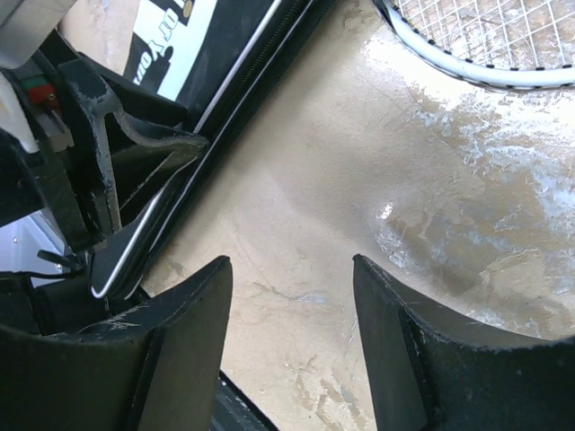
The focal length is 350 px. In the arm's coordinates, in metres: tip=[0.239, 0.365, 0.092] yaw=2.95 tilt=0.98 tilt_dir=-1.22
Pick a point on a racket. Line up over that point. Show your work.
Racket: pixel (467, 67)
Where the gripper would land: (371, 242)
Gap right in the picture ≈ 0.052 m
Gap up in the picture ≈ 0.089 m
Picture right, in the arm's axes = (cos(yaw), sin(yaw)) = (cos(2.95), sin(2.95)) = (-0.982, 0.190)
Picture up, in the arm's axes = (-sin(yaw), cos(yaw)) = (-0.190, -0.982)
Move = gap right * picture right + gap up * picture up = 0.052 * (-0.982, 0.190) + 0.089 * (-0.190, -0.982) = (-0.068, -0.078) m
Goal = tip + move = (0.239, 0.365) + (-0.068, -0.078) = (0.171, 0.287) m
Distance to move = sqrt((-0.068)^2 + (-0.078)^2) = 0.103 m
Lined up already (within 0.02 m)? 0.103 >= 0.02, so no
